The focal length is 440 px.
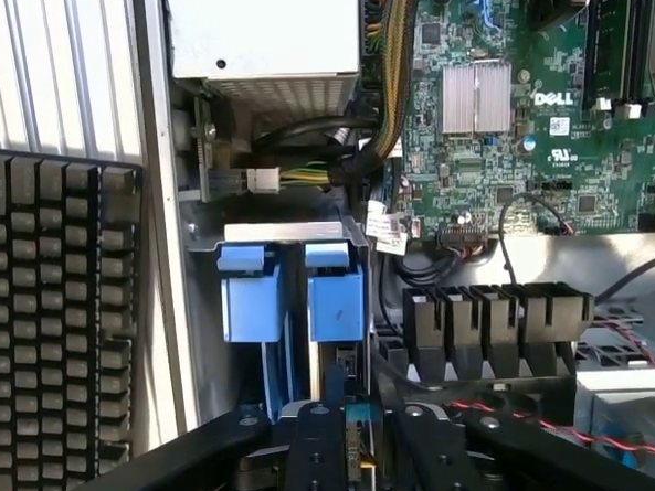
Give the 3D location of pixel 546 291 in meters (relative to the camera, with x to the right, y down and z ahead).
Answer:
(0.125, 0.027, 0.248)

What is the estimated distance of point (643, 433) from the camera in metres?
0.195

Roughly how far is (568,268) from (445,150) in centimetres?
13.2

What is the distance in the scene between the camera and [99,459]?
0.325 m

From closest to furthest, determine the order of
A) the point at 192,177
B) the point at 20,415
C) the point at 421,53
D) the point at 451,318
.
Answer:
the point at 192,177 → the point at 451,318 → the point at 421,53 → the point at 20,415

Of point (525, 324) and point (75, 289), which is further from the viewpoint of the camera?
point (75, 289)

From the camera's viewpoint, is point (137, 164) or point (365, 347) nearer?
point (365, 347)

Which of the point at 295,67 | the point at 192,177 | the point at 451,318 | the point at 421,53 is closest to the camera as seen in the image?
the point at 295,67

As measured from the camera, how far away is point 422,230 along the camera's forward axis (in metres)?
0.307

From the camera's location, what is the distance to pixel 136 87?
31.0 centimetres

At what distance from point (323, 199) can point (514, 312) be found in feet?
0.405

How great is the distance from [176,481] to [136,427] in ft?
0.999

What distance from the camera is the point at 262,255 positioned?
0.545ft

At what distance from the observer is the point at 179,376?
6.27 inches

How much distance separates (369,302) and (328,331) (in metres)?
0.020

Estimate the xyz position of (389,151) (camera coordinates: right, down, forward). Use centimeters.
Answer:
(3.3, -5.0, 23.0)

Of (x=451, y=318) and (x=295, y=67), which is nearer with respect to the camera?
(x=295, y=67)

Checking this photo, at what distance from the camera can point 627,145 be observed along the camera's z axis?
0.296 m

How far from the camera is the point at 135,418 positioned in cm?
33.7

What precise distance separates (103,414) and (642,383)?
1.151 feet

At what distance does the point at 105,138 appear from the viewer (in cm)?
31.6

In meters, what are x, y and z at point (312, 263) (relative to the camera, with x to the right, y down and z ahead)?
(-0.006, 0.007, 0.164)
